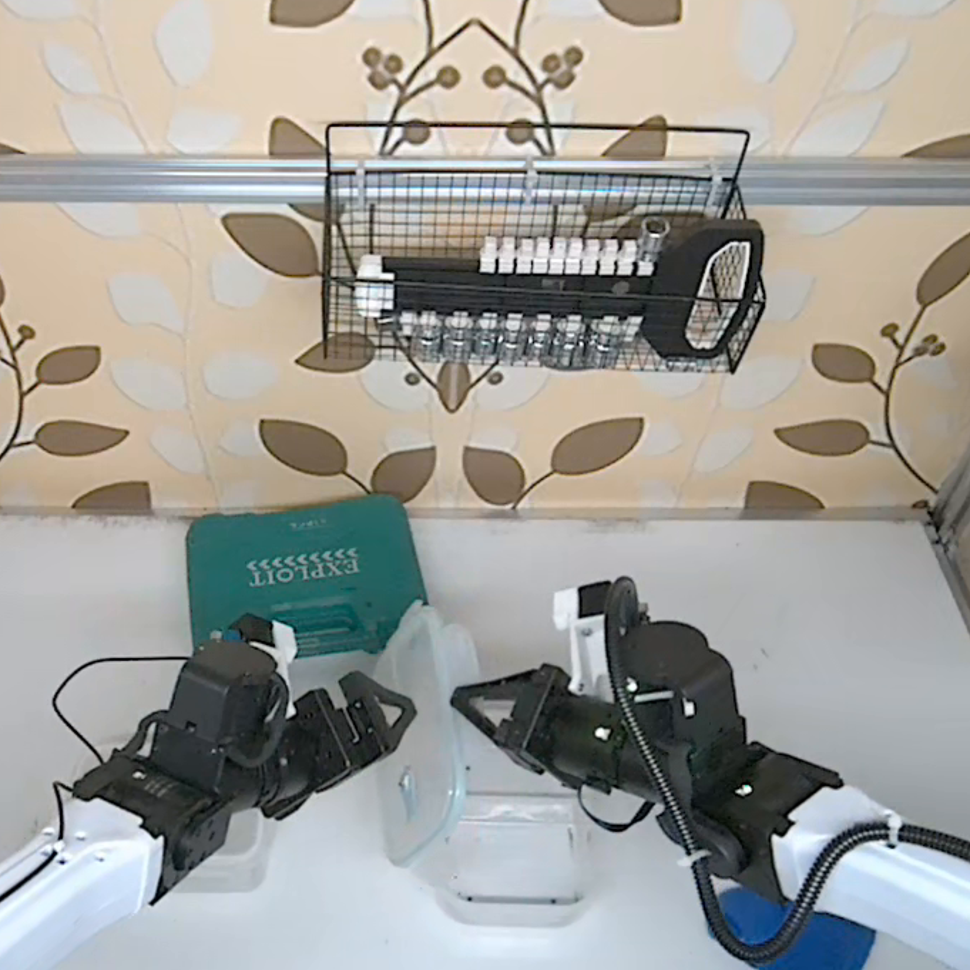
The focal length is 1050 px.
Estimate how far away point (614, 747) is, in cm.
71.1
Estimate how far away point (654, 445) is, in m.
1.195
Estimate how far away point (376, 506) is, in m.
1.220
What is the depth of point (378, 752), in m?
0.751
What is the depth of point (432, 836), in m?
0.807
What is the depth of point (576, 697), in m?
0.742
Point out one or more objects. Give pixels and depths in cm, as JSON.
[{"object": "black socket set holder", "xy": [526, 304], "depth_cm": 86.6}]
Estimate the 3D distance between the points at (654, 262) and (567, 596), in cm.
28.3
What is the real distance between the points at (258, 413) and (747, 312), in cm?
52.5
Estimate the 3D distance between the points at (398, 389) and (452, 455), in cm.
11.6
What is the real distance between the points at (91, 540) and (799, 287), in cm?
80.9
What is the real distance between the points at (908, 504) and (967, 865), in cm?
85.6
